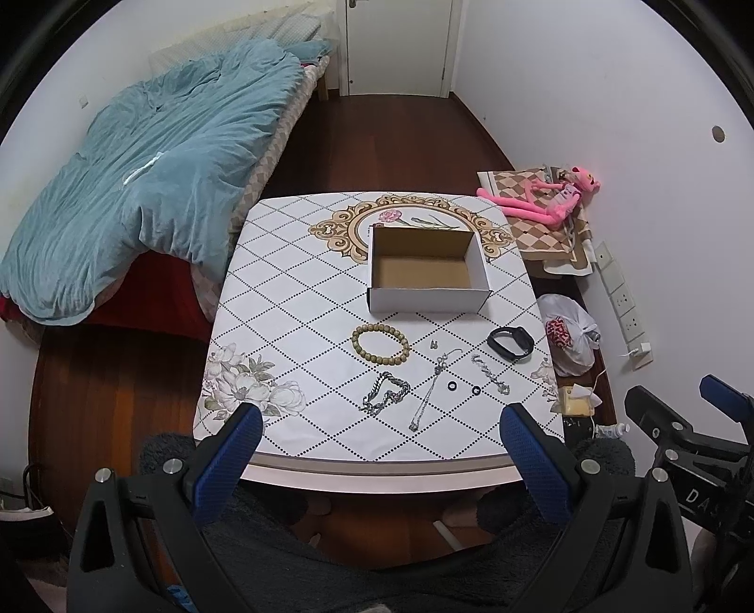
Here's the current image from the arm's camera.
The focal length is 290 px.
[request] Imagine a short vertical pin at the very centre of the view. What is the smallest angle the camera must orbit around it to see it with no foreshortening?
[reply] roughly 60 degrees
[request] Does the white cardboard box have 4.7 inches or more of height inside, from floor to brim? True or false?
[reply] false
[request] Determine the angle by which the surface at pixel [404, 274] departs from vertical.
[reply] roughly 89 degrees
